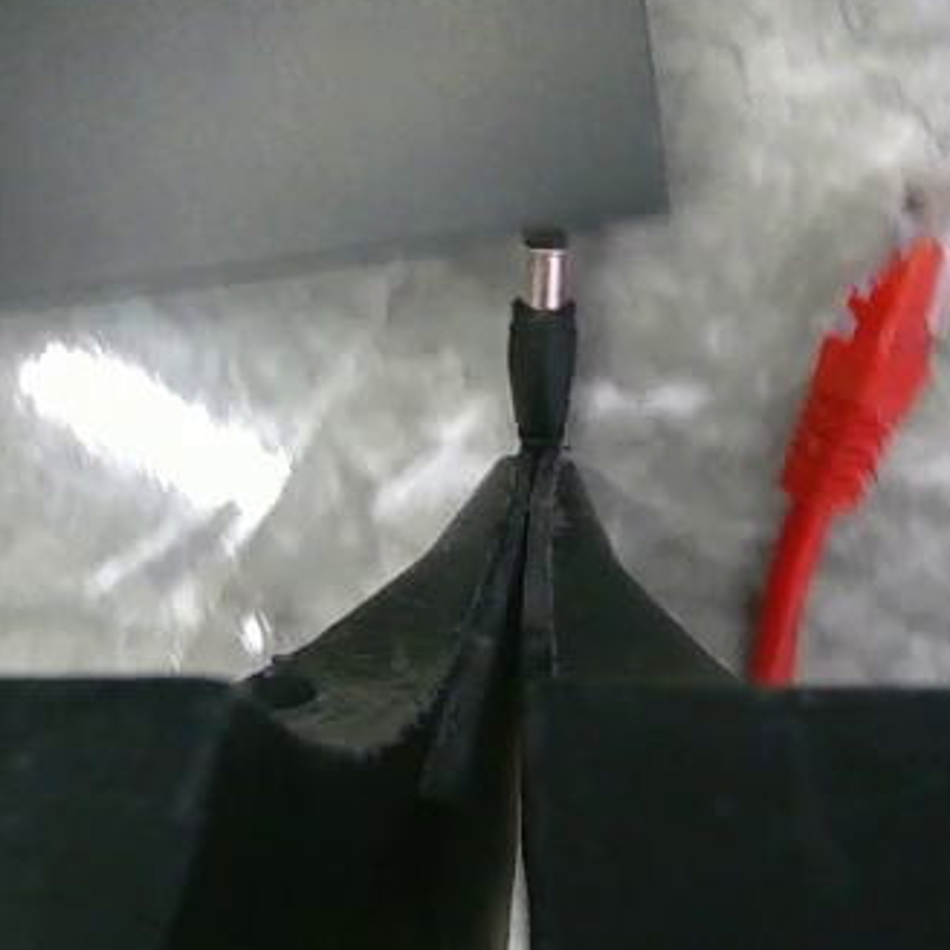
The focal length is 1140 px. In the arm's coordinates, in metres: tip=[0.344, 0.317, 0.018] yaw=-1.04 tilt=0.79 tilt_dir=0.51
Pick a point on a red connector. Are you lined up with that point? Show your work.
Red connector: at (879, 360)
Spot straight below the gripper: (535, 481)
Offset right in the image ≈ 0.042 m
Offset up in the image ≈ 0.018 m
Image right, in the arm's axes = (cos(yaw), sin(yaw)) = (cos(-1.04), sin(-1.04)) = (0.506, -0.862)
Image up, in the arm's axes = (-sin(yaw), cos(yaw)) = (0.862, 0.506)
Move = offset right · image right + offset up · image up = 0.042 · (0.506, -0.862) + 0.018 · (0.862, 0.506) = (0.037, -0.027) m
New position = tip + move = (0.344, 0.317) + (0.037, -0.027) = (0.381, 0.290) m
Length of the move = √(0.037² + (-0.027)²) = 0.046 m
Lined up (within 0.02 m)? 0.046 ≥ 0.02, so no
